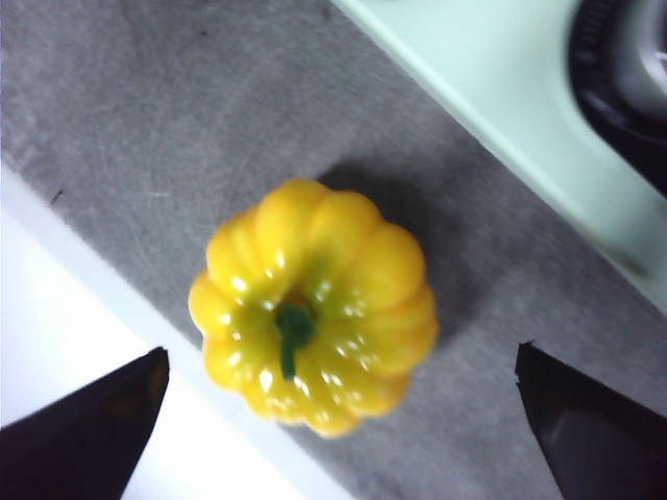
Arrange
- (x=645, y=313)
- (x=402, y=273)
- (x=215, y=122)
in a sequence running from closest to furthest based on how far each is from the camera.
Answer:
(x=402, y=273) → (x=645, y=313) → (x=215, y=122)

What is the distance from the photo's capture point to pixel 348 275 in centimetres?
14.0

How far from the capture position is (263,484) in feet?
0.707

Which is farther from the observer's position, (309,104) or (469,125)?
(309,104)

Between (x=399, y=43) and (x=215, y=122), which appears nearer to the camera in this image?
(x=399, y=43)

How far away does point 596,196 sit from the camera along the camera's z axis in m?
0.115

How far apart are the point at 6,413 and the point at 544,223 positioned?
0.272 metres

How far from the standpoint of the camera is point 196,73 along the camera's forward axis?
188mm

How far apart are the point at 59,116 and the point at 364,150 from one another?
134 millimetres

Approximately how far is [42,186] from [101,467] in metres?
0.162

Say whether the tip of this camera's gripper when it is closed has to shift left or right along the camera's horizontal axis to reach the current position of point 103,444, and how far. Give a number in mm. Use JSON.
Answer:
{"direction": "left", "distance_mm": 49}

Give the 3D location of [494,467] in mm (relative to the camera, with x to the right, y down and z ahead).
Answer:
(62, 88, 191)

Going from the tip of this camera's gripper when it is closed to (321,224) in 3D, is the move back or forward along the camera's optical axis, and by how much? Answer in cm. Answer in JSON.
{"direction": "forward", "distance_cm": 2.0}

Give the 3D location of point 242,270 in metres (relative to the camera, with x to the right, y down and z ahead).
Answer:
(-0.032, 0.007, 0.149)

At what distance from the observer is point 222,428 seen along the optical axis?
0.215 metres

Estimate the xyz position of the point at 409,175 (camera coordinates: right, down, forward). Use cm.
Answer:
(2.5, -2.8, 17.8)

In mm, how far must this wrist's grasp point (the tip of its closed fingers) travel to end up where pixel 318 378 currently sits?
26

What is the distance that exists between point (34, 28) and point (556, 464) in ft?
0.806

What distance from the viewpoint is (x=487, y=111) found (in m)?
0.117

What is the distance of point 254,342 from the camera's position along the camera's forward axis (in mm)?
148

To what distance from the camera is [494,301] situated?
7.06 inches

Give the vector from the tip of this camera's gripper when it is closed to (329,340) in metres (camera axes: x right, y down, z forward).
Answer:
(-0.005, -0.001, 0.022)

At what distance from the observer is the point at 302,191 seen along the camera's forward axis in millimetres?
150

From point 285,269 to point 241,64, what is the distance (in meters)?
0.090

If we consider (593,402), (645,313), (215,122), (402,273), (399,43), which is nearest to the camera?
(593,402)

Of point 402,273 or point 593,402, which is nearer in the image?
point 593,402

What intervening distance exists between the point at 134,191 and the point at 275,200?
0.087 m
